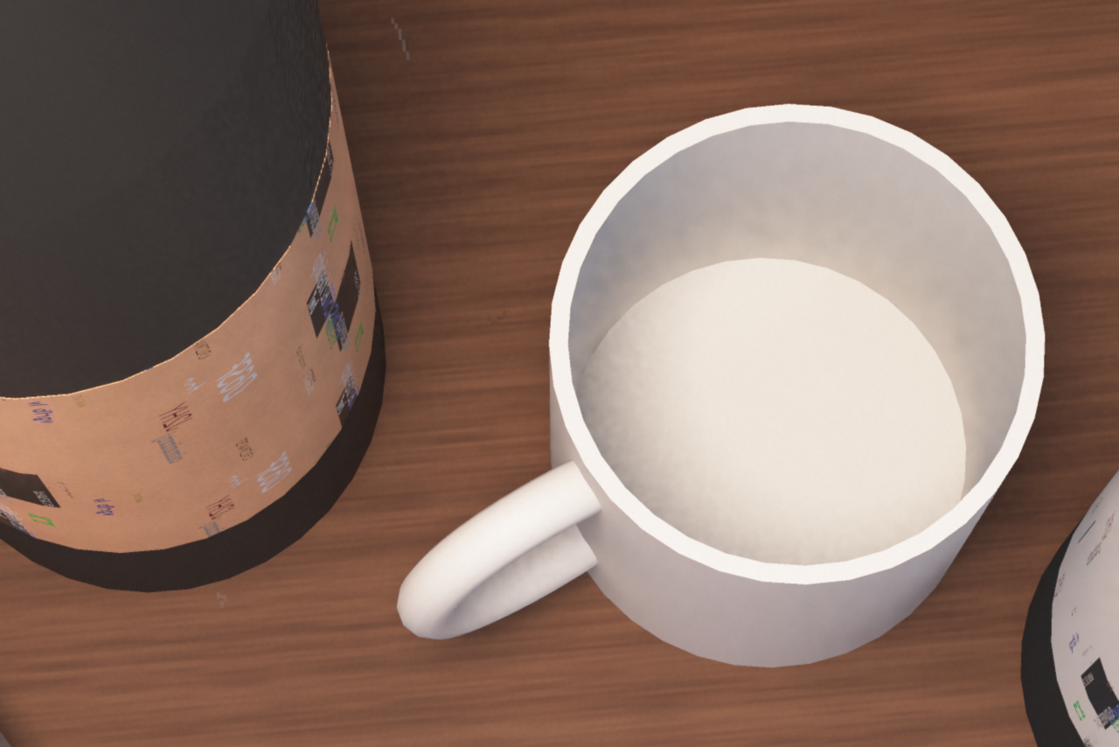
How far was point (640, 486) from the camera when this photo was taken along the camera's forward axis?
61.7cm

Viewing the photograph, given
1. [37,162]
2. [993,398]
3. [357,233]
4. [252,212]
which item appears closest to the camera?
[37,162]

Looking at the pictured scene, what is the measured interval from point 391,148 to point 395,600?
0.09 metres

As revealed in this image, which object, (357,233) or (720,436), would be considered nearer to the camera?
(357,233)

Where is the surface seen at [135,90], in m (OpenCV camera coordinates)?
(-0.050, -0.033, 0.385)

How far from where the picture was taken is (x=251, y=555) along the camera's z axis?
60.7 centimetres

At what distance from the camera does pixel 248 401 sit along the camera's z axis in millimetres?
512

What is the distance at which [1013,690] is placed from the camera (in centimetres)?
61.1

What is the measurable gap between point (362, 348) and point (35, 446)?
90 millimetres

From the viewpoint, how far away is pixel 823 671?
612 mm

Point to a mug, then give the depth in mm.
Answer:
(764,394), 621 mm

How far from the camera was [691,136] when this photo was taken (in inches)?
21.53

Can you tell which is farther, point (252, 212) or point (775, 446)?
point (775, 446)

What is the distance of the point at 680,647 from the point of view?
61.2cm

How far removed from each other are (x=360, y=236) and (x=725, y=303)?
4.08 inches

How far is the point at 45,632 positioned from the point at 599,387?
0.372 ft

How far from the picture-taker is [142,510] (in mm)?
545

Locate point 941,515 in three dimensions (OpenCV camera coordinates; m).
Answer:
(0.071, 0.027, 0.615)
